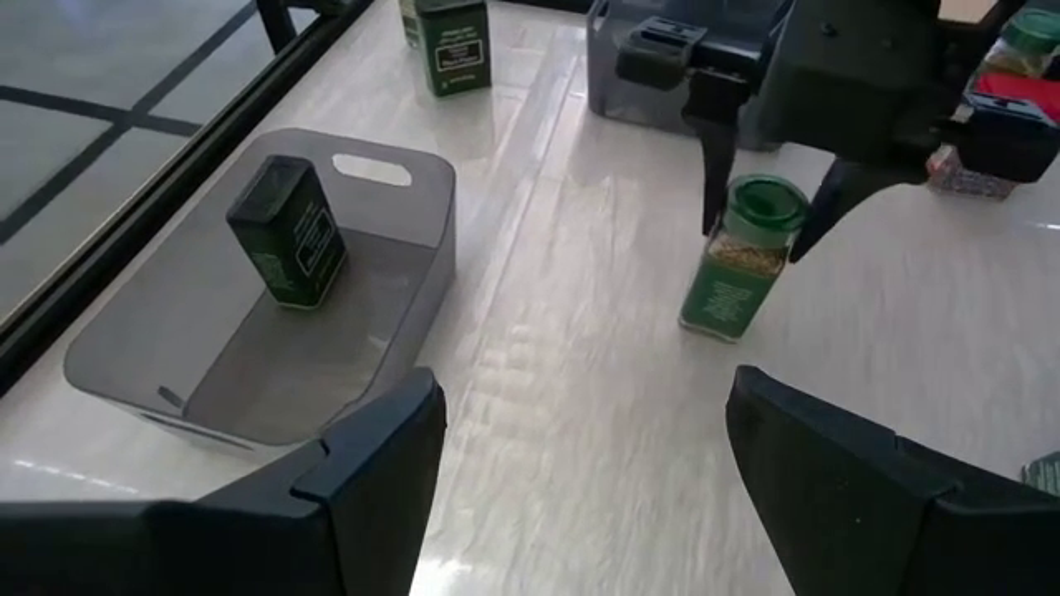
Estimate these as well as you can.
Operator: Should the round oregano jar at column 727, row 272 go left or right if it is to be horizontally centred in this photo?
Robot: Left
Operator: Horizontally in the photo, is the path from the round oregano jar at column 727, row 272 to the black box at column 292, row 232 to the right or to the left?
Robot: Left
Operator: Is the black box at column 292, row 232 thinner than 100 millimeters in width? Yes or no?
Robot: Yes
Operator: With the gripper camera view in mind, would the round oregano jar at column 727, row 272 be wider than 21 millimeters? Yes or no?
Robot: Yes
